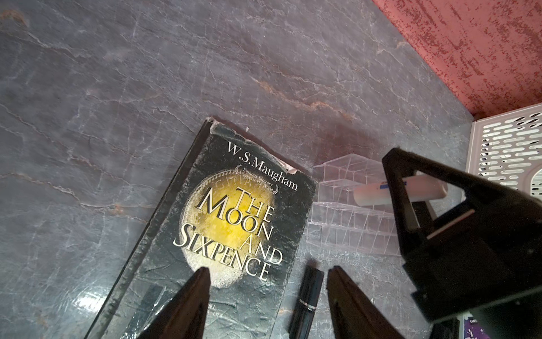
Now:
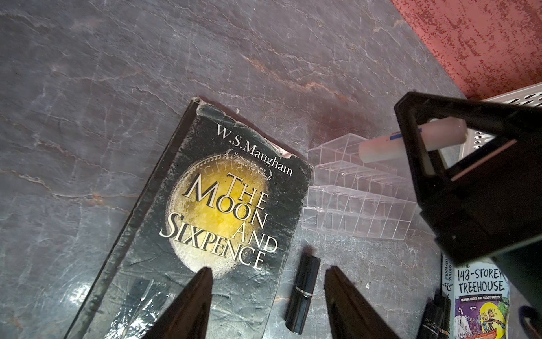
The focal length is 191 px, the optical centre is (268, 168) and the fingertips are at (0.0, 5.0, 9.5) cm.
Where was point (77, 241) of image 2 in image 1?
[99, 248]
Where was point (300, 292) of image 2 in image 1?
[304, 305]
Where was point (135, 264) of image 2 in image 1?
[150, 271]
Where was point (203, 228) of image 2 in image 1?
[212, 238]
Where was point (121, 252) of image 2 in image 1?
[138, 259]
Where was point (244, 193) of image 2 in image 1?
[252, 206]
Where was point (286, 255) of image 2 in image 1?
[291, 268]
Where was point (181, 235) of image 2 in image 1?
[193, 244]
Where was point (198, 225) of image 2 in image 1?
[208, 235]
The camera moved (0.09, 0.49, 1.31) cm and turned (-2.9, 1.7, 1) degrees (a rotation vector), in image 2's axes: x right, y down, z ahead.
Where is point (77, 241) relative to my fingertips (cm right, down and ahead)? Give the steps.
Match in image 1: (99, 248)
Lens distortion: small
With the camera's turn undone = (99, 248) rotated by (2.9, -1.7, -1) degrees = (94, 242)
Parallax in x = 94 - 77 = 17 px
Pixels from centre = 94 - 268 = -174 px
Depth = (focal length * move right - pixels from centre * move ahead) / parallax = (191 * 0.09 - (-174) * 1.31) / 17 = (17.19 - (-227.94)) / 17 = 245.13 / 17 = 14.4 cm
Right of the camera ~ -14.5 cm
Down from the camera ~ 5.2 cm
Offset = (right, down, depth) - fingertips = (-14.5, 5.2, 14.4) - (0.0, 5.0, 9.5) = (-14.5, 0.2, 4.9) cm
Between the fingers? no
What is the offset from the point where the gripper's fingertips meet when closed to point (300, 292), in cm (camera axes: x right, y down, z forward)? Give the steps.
Match in image 1: (304, 305)
Lens distortion: small
With the camera's turn undone = (304, 305) rotated by (2.9, -1.7, -1) degrees = (299, 290)
Parallax in y = 290 - 292 = -2 px, too small to triangulate
Depth ~ 21.4 cm
Right of the camera ~ 3.5 cm
Down from the camera ~ 13.1 cm
Offset = (right, down, depth) - fingertips = (3.5, 13.1, 21.4) - (0.0, 5.0, 9.5) = (3.5, 8.1, 11.9) cm
Between the fingers? no
